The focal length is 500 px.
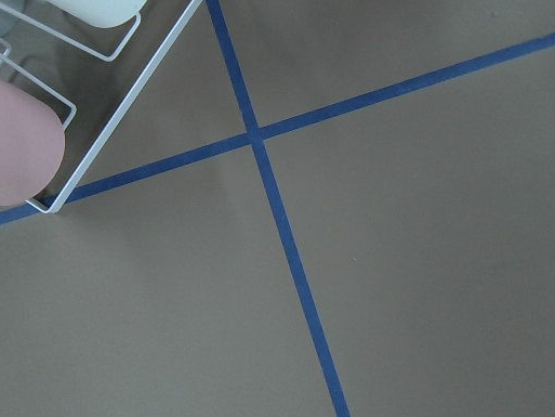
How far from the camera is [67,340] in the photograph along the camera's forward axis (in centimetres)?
39.9

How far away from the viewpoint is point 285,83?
1.282 ft

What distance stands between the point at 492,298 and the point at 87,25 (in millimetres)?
380

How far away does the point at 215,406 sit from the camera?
1.293 feet

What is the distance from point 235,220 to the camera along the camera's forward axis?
15.47 inches

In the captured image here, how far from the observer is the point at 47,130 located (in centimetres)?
32.5

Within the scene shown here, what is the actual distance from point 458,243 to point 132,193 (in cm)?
25.5

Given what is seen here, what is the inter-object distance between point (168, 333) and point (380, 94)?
248mm

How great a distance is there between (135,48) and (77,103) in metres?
0.064

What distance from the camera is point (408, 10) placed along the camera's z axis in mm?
386

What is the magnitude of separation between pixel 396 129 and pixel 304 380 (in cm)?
20.6

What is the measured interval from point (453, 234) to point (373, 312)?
0.085m

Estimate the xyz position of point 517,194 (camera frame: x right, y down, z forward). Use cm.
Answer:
(18.3, -1.1, 38.3)

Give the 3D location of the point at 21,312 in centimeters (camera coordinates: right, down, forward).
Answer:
(-20.3, 8.2, 40.1)

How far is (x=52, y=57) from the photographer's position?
1.306 feet

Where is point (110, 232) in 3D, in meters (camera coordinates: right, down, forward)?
(-0.131, 0.019, 0.397)

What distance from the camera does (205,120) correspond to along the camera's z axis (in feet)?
1.292

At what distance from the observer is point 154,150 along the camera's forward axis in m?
0.396
